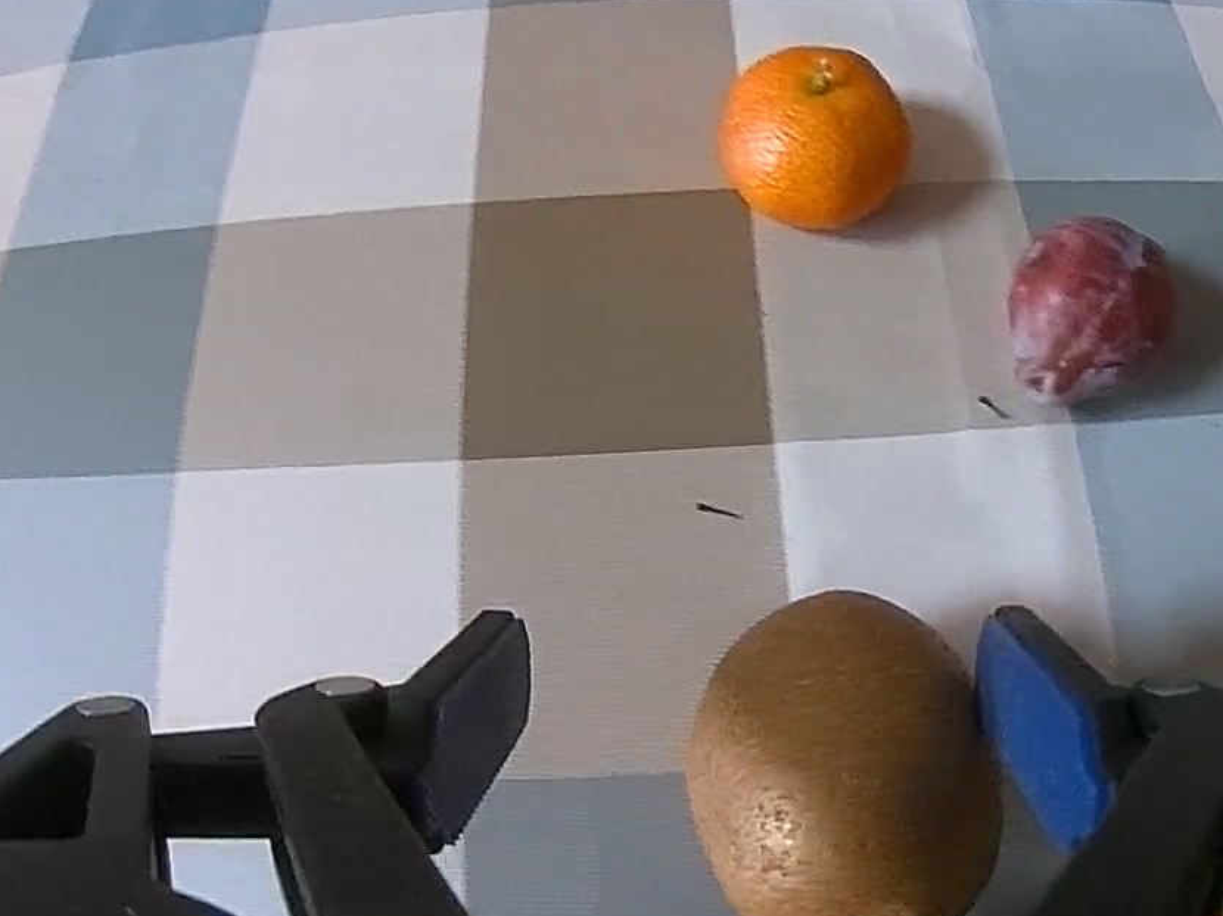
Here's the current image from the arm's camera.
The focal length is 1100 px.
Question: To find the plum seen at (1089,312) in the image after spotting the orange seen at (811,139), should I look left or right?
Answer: right

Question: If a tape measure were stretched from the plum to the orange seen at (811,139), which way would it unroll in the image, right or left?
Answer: left

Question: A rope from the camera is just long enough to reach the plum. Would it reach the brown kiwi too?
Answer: yes

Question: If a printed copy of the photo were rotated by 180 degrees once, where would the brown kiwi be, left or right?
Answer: left

